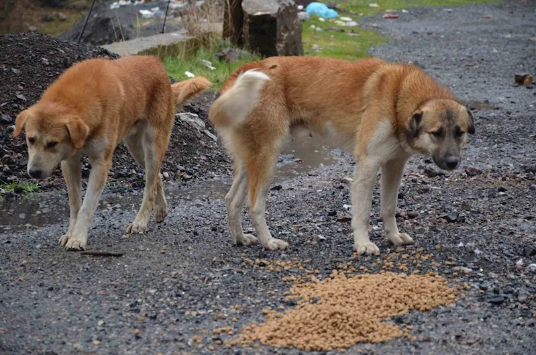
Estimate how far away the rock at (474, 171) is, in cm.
867.2
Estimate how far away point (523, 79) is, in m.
14.305
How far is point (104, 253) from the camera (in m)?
5.887
